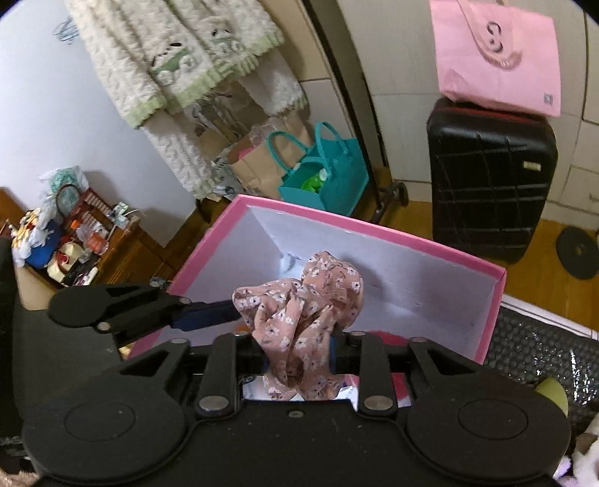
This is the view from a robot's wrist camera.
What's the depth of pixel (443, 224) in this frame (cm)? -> 77 centimetres
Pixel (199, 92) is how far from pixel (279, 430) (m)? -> 0.82 metres
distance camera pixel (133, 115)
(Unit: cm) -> 57 centimetres
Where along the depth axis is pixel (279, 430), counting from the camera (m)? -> 0.05 metres
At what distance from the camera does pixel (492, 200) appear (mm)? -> 595 millimetres
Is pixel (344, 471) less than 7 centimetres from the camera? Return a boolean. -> true
